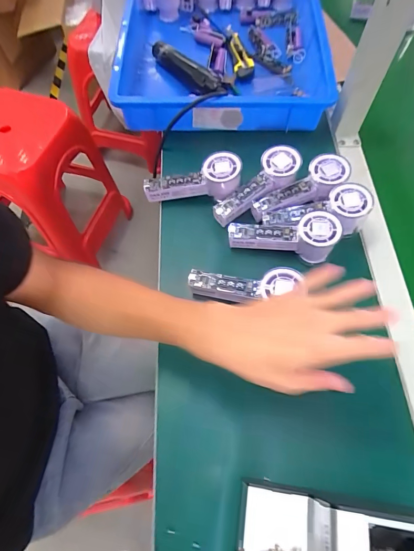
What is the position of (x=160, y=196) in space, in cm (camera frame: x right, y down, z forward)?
(-7.3, -12.4, 54.6)

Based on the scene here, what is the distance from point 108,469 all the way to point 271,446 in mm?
256

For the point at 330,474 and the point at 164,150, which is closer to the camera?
the point at 330,474

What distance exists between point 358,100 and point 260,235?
0.31 meters

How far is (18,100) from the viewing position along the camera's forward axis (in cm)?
115.9

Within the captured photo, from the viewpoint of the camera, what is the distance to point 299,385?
312 mm

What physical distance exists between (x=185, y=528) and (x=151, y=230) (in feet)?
5.74

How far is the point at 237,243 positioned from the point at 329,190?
0.15 metres

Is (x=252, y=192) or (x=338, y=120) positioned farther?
(x=338, y=120)

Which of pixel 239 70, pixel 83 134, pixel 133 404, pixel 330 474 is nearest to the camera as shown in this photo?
pixel 330 474

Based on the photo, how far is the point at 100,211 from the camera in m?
1.50

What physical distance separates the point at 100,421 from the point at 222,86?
0.59 meters

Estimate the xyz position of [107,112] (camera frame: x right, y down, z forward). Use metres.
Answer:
(-0.452, -0.743, 1.578)

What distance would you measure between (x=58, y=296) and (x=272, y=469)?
11.92 inches

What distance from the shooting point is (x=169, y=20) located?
83.1 centimetres

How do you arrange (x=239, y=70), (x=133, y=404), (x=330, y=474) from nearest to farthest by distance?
(x=330, y=474) → (x=133, y=404) → (x=239, y=70)

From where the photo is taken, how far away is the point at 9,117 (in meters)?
1.17

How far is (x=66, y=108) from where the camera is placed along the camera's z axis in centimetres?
111.2

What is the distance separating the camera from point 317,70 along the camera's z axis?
64.6cm

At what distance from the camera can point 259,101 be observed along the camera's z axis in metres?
0.58

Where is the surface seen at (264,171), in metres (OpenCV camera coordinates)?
(0.085, -0.154, 0.514)

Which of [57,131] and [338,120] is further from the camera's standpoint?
[57,131]

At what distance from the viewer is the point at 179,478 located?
38.3 cm
